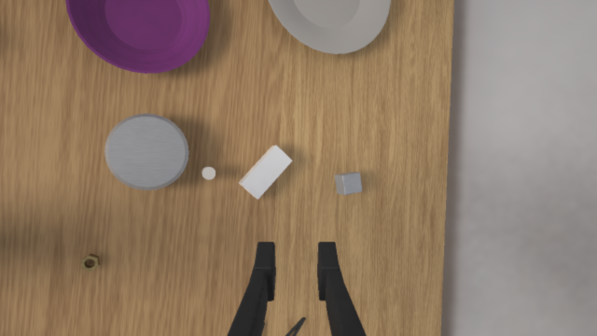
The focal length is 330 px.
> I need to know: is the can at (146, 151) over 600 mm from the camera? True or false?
False.
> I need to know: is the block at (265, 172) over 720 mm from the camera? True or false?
False.
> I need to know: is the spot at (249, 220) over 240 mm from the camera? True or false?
True.
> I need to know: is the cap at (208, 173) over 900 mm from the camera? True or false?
False.
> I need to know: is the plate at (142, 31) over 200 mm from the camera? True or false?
True.
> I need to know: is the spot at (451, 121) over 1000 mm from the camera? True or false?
False.
